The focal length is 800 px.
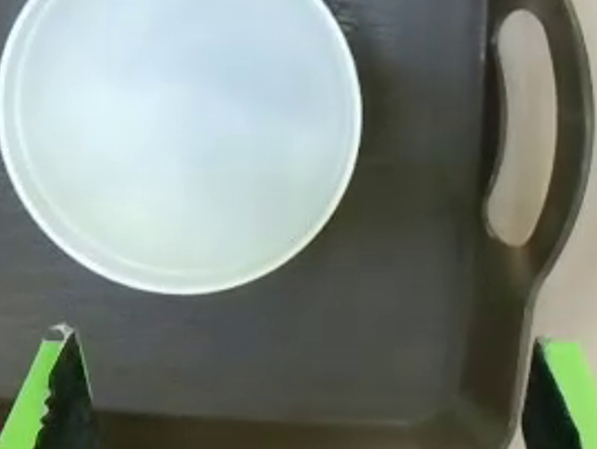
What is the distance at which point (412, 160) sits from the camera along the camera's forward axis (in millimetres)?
294

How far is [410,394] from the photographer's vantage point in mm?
324

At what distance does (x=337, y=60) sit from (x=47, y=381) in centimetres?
14.6

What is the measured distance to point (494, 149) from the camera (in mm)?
287

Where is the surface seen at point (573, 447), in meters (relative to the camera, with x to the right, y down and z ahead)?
(0.041, 0.034, 0.113)

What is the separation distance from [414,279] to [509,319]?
0.131 feet

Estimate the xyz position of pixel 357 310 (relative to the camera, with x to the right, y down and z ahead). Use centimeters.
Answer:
(2.3, 3.4, 31.3)

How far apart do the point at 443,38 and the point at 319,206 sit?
8.4cm

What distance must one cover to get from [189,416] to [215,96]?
0.446 ft

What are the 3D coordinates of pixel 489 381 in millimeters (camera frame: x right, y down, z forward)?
(75, 62, 308)

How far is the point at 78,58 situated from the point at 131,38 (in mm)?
21

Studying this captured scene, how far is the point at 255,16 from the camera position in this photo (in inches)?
10.78

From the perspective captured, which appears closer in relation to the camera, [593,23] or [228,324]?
[593,23]

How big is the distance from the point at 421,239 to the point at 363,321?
40 millimetres

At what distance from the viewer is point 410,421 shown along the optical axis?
32.7 cm

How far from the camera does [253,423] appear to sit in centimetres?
33.0

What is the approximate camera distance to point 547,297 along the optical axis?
1.029 ft

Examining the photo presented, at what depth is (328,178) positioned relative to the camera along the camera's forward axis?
248mm

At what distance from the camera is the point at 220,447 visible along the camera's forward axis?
0.322 m
